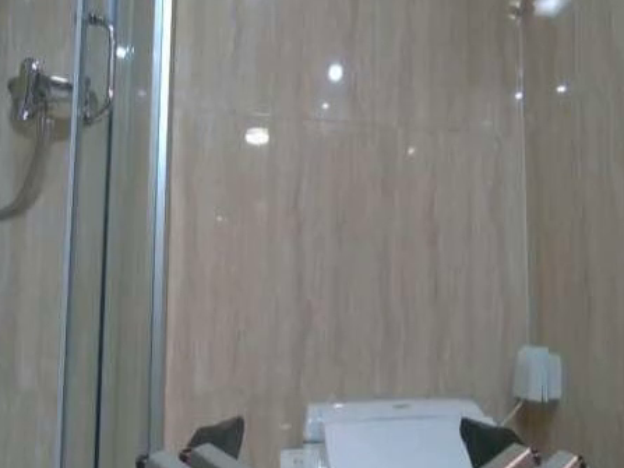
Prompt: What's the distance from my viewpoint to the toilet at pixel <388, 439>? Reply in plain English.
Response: The toilet at pixel <388, 439> sits about 0.91 meters away.

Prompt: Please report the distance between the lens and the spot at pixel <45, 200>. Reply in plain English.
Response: Close to 1.24 meters.

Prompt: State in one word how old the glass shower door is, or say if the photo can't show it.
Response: Unknown

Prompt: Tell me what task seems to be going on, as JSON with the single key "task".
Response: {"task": "working in a bathroom with a two-fingered gripper, exact task unclear"}

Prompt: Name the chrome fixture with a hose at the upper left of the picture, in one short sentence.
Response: It is a shower tap.

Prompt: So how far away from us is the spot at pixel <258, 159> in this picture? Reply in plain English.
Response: About 1.33 meters.

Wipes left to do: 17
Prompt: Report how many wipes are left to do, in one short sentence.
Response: There are 17 wipes left to do.

